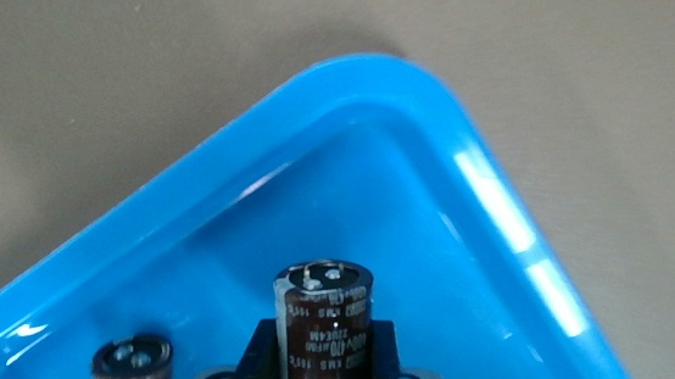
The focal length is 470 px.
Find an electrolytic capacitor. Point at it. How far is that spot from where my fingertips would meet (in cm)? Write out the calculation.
Where the fingertips would meet: pixel (325, 364), depth ≈ 16.4 cm
Electrolytic capacitor: pixel (322, 296), depth ≈ 13.3 cm
Forward = object depth - fingertip depth = 13.3 - 16.4 = -3.1 cm
Right of the fingertips ≈ 0.1 cm
Down from the fingertips ≈ -3.1 cm
Distance = sqrt(forward^2 + right^2 + down^2) = sqrt((-3.1)^2 + 0.1^2 + (-3.1)^2) = 4.4 cm
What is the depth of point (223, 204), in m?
0.179
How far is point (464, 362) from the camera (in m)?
0.203
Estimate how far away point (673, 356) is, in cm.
20.3
